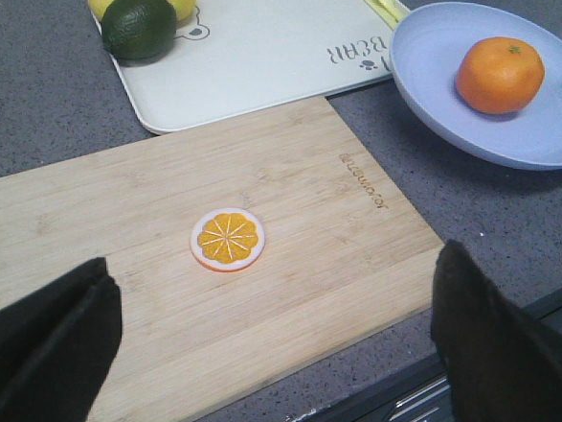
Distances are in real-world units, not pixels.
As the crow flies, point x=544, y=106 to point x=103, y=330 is 50 centimetres.
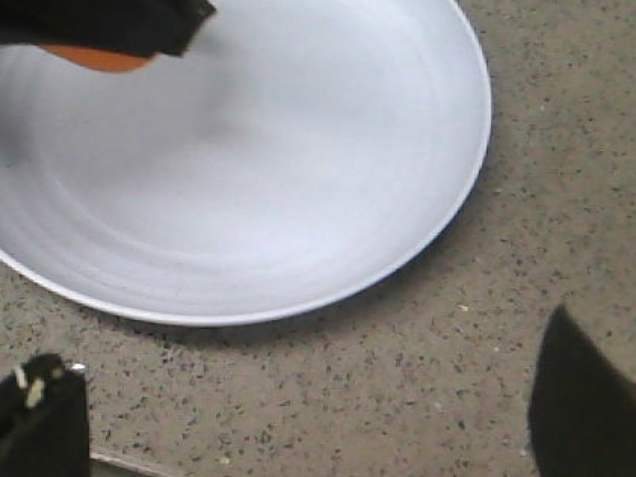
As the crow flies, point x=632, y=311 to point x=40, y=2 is 24 centimetres.
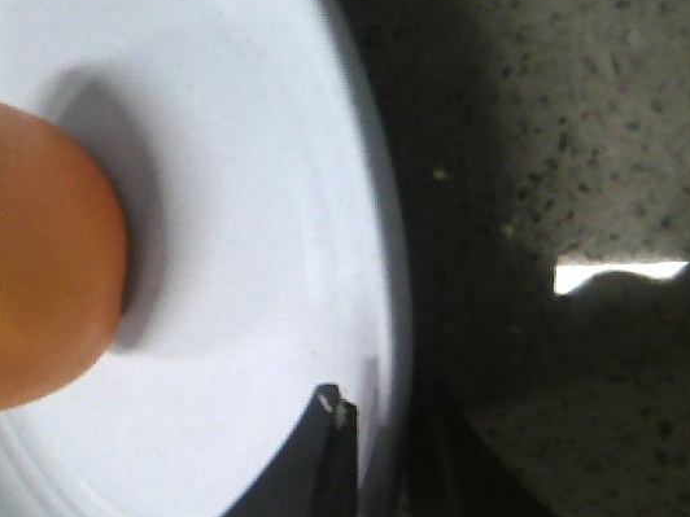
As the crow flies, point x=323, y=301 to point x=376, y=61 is 5 centimetres.
